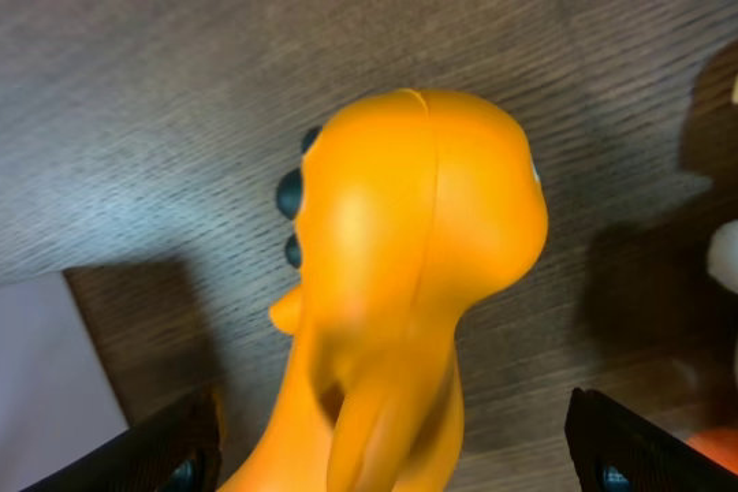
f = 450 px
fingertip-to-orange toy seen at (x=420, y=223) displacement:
0 centimetres right, 3 centimetres up, 2 centimetres forward
